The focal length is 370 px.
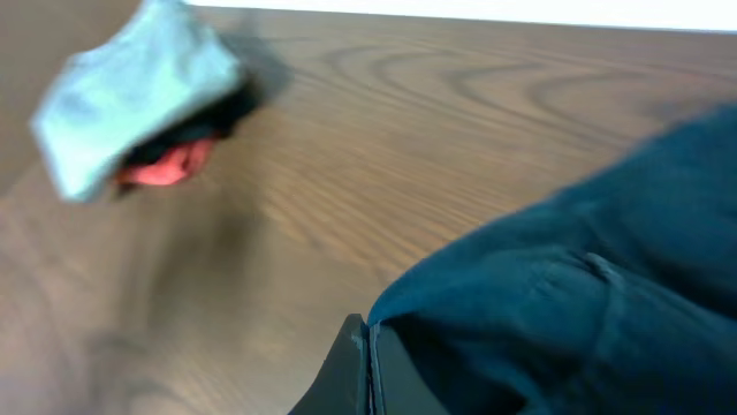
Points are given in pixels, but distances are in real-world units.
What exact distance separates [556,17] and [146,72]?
493 millimetres

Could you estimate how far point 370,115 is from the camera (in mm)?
442

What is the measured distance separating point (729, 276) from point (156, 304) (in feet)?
1.67

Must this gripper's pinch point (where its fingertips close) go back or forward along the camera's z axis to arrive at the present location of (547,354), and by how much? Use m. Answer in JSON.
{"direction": "forward", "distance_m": 0.164}

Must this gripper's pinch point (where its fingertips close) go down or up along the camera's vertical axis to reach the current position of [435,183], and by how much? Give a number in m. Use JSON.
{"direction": "up", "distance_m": 0.056}

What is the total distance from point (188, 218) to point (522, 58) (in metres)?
0.43

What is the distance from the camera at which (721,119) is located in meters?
0.29

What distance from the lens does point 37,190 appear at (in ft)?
2.15

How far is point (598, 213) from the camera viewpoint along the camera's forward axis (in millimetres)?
293

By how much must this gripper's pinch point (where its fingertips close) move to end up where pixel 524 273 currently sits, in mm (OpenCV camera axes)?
(123, 17, 192)

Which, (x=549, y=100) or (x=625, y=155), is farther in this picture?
(x=549, y=100)

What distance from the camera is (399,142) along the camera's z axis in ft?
1.33

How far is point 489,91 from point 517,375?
0.28m

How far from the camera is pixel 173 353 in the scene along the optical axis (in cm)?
37.6

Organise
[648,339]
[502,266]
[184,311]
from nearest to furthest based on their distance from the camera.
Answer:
[648,339] → [502,266] → [184,311]

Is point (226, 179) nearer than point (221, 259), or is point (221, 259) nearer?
point (221, 259)

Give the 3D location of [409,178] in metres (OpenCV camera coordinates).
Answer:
(0.044, -0.028, 0.376)

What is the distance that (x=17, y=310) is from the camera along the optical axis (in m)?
0.50

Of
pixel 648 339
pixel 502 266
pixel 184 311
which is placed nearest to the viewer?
pixel 648 339

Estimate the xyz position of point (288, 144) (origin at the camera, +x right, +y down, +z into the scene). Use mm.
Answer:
(-96, -77, 470)

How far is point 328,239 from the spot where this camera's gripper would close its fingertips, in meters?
0.28

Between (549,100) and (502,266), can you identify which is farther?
(549,100)

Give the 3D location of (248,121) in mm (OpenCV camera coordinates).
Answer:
(-165, -119, 527)

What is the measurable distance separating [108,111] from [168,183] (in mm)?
114

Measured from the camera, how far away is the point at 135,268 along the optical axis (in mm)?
461

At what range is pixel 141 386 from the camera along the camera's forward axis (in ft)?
1.22

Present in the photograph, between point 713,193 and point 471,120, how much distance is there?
0.655 feet
